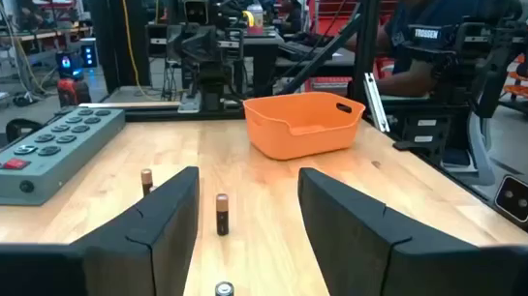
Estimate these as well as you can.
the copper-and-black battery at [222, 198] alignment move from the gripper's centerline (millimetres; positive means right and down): (-16, 153)
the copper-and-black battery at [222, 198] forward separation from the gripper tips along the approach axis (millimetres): 224
